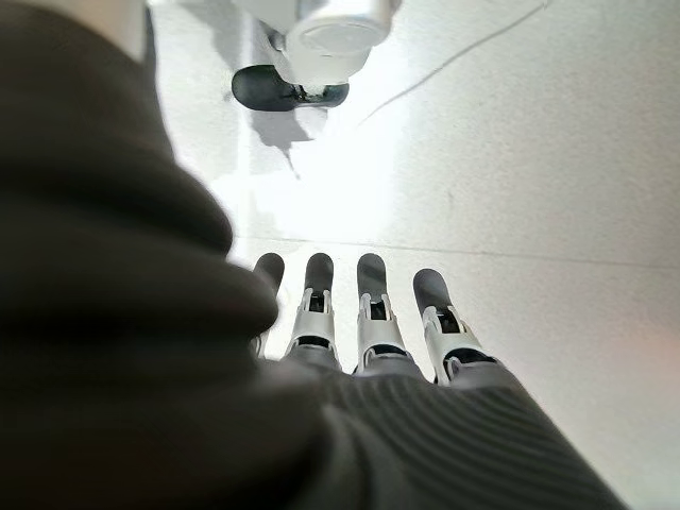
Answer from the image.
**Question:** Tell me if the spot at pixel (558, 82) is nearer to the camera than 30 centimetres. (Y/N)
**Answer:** N

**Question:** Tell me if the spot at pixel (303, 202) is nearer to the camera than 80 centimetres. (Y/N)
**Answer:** Y

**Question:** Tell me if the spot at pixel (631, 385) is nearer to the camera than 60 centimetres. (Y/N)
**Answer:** N

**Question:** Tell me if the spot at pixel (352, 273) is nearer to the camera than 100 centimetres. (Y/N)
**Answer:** Y

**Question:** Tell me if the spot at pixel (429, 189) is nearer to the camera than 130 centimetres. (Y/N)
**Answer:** Y

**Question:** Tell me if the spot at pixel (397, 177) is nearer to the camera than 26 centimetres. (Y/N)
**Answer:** N

